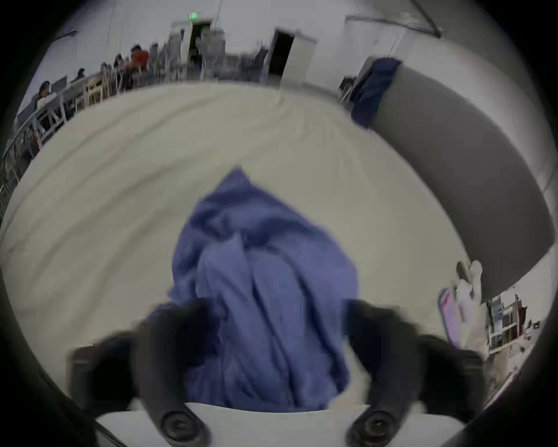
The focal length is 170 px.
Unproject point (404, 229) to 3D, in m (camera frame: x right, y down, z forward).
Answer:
(0.273, 0.011, 0.293)

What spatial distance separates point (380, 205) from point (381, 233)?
81 mm

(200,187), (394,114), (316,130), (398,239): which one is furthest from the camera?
(394,114)

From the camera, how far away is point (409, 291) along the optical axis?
0.204m

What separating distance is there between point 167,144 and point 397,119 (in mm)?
1025

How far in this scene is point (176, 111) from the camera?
1.217ft

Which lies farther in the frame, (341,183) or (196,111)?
(196,111)

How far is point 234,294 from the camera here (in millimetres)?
92

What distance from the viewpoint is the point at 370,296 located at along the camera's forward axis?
0.188 m

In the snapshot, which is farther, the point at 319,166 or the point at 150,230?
the point at 319,166

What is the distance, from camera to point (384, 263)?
0.225 meters

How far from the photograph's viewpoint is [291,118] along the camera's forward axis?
48.2 centimetres

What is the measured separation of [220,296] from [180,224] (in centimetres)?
13.3

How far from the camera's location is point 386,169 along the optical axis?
0.450 metres

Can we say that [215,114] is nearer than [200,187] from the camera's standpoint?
No

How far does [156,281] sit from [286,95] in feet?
3.399

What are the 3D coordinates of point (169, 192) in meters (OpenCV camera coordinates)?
(-0.159, -0.047, 0.204)

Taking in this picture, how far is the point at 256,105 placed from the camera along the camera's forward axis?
0.500 meters

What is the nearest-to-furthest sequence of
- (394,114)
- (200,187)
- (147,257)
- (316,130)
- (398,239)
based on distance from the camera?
(147,257)
(200,187)
(398,239)
(316,130)
(394,114)

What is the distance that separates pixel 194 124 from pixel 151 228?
0.306 meters

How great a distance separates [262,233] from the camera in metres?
0.118

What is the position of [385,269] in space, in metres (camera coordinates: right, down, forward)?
(0.166, 0.071, 0.219)

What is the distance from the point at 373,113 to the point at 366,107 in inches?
2.29
